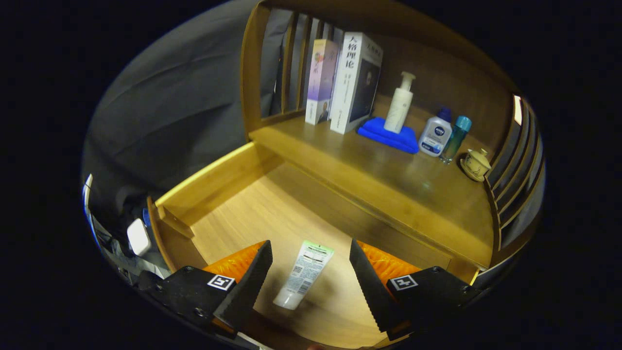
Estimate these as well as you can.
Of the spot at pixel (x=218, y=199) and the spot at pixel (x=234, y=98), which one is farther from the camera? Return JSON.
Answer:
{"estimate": "spot at pixel (x=234, y=98)"}
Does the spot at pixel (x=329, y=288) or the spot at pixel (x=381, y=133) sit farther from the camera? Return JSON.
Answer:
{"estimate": "spot at pixel (x=381, y=133)"}
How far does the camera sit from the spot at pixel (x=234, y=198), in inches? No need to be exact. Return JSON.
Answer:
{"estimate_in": 12}
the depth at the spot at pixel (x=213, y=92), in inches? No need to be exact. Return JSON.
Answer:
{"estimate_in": 21}
